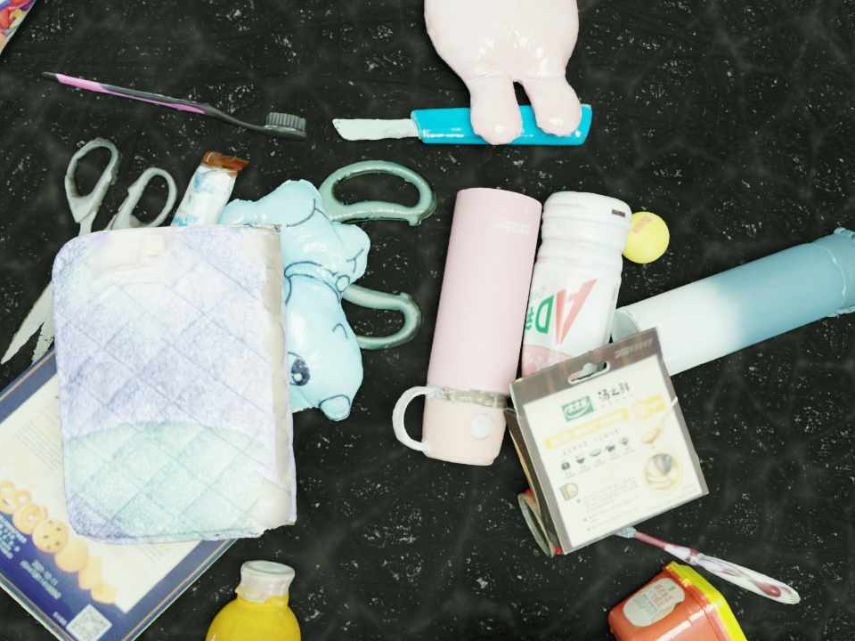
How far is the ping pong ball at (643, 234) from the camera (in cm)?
64.7
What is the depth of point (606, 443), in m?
0.54
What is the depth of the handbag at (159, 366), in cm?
51.5
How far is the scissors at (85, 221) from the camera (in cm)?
58.2
